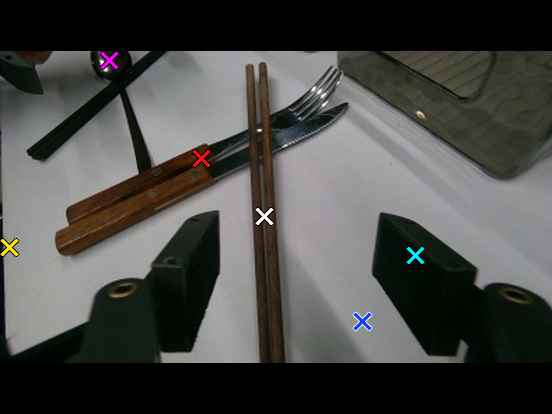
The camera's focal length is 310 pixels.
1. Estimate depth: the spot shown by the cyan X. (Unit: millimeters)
79
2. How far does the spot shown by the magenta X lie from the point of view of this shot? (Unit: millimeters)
272
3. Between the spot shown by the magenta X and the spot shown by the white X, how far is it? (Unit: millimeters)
223
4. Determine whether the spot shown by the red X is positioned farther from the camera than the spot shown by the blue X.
yes
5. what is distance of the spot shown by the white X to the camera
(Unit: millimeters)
175
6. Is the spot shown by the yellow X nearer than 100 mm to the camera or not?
no
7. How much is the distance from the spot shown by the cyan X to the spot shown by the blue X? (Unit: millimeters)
70
